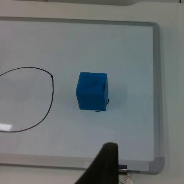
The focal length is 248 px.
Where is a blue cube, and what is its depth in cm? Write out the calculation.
Pixel: (93, 91)
Edges: (91, 110), (93, 73)
Span in the image = √((93 - 91)² + (110 - 73)²) = 37 px
Real span ≈ 6.8 cm
Distance from the camera = focal length × real span / span in the image = 248 × 6.8 / 37 = 45.6 cm
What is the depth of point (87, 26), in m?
0.63
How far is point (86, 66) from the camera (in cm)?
53.8
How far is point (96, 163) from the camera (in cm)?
9.3
